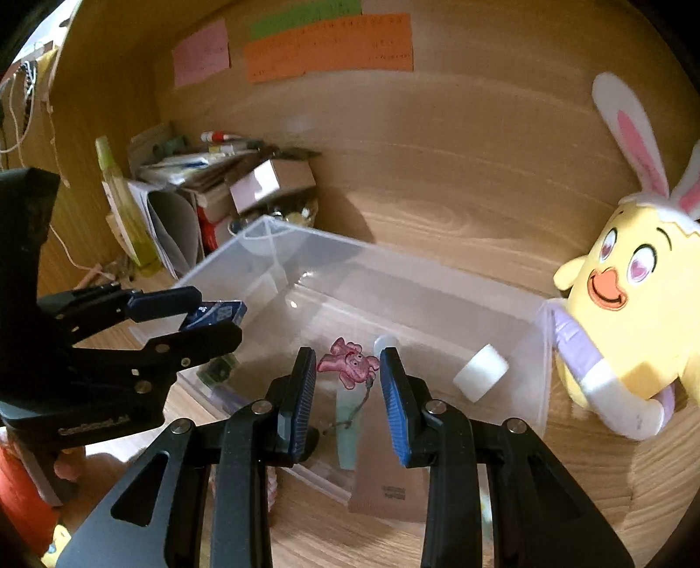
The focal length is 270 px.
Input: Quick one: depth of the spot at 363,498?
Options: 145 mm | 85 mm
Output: 85 mm
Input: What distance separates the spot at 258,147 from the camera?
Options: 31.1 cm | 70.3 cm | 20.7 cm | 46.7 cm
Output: 31.1 cm
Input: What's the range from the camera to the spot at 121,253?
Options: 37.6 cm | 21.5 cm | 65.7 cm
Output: 37.6 cm
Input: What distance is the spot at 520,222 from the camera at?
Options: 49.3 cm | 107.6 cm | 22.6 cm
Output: 22.6 cm
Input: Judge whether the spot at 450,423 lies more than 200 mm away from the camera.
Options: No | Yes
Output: No
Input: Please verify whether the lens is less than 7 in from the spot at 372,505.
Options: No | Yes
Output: Yes
